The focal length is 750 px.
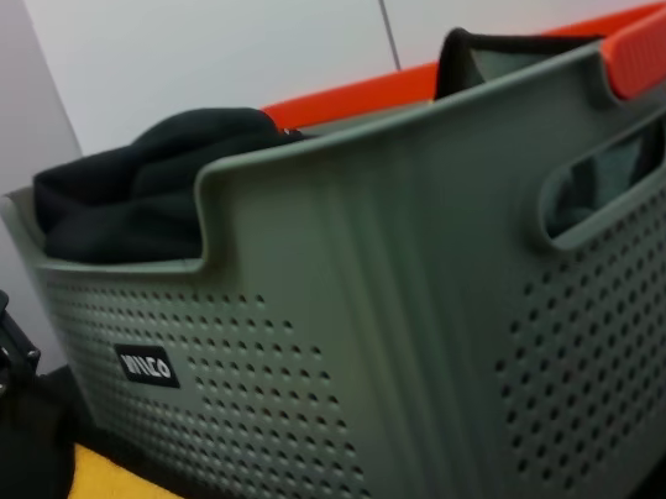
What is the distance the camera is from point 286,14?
0.52 m

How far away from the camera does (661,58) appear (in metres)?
0.29

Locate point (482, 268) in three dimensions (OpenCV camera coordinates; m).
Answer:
(0.050, 0.006, 0.248)

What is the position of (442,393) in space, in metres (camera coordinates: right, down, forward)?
(0.039, 0.050, 0.262)

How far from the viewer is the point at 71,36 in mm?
692

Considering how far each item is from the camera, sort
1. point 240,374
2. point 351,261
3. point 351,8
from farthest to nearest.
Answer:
1. point 351,8
2. point 240,374
3. point 351,261

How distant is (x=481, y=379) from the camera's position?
259mm

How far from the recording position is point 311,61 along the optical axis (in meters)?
0.52

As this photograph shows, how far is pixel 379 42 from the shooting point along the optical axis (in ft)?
1.57

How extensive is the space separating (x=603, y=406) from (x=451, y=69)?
19.0 cm

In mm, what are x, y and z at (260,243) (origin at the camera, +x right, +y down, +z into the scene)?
(-25, -2, 259)

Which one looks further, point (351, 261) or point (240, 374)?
point (240, 374)

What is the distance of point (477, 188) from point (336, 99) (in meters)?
0.29

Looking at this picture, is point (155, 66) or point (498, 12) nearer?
point (498, 12)

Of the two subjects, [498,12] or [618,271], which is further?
[498,12]

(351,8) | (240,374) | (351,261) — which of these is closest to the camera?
(351,261)

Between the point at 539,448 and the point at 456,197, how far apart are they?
115 millimetres

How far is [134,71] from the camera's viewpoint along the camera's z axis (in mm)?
653

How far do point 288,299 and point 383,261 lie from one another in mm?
47

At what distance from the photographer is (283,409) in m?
0.31

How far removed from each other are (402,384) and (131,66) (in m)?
0.48

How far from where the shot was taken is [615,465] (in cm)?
32.1

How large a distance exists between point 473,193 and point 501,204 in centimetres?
1.4
